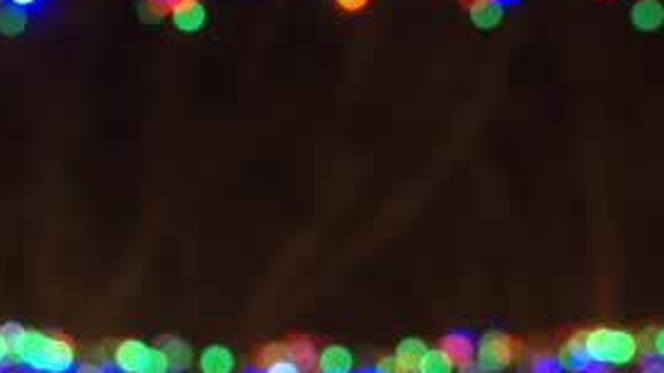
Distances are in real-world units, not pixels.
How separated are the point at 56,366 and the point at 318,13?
4.87m

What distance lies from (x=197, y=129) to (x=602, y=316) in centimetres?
512

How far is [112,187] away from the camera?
2166cm

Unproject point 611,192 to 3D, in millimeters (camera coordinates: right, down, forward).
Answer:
(2615, 59, 21683)

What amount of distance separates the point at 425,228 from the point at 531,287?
1.38 meters

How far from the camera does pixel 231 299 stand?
969 inches

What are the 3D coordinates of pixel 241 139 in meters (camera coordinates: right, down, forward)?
(-0.72, -0.37, 18.18)

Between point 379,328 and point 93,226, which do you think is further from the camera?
point 379,328

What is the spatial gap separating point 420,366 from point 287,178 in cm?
391

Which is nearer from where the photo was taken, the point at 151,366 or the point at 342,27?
the point at 342,27

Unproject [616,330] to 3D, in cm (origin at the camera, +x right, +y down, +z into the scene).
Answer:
(268, 136, 2178)

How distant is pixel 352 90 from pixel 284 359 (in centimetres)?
813

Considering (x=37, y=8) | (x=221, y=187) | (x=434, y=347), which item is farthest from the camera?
(x=434, y=347)

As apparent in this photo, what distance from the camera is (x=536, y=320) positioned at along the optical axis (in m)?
25.2

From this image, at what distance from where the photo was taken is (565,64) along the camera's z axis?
66.0 feet

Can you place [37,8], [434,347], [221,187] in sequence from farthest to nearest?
[434,347] > [221,187] > [37,8]

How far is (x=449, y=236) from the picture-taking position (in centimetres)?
2562

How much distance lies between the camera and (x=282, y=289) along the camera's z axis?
18.6 meters

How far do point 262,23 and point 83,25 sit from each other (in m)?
1.46

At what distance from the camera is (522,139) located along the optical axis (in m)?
22.2

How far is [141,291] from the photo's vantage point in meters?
23.7

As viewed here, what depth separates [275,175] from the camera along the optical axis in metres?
22.0

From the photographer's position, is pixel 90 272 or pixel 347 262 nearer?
pixel 347 262
